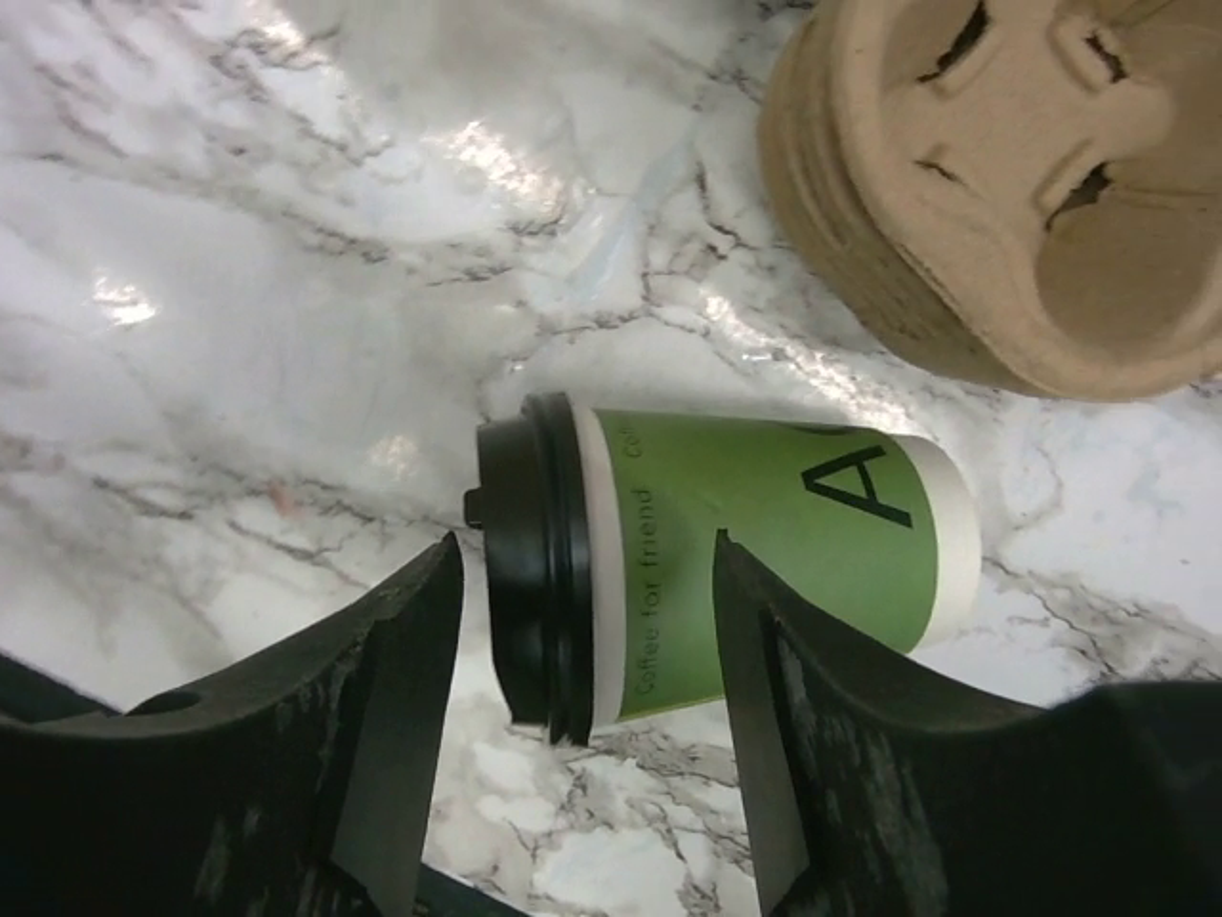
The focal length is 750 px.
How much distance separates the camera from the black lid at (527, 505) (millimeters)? ~155 millimeters.
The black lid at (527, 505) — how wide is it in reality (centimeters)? ~2.1 centimeters.
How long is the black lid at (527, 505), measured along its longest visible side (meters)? ~0.073 meters.
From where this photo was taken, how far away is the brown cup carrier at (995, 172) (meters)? ~0.173 meters.
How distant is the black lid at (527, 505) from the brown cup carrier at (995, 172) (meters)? ~0.132 meters.
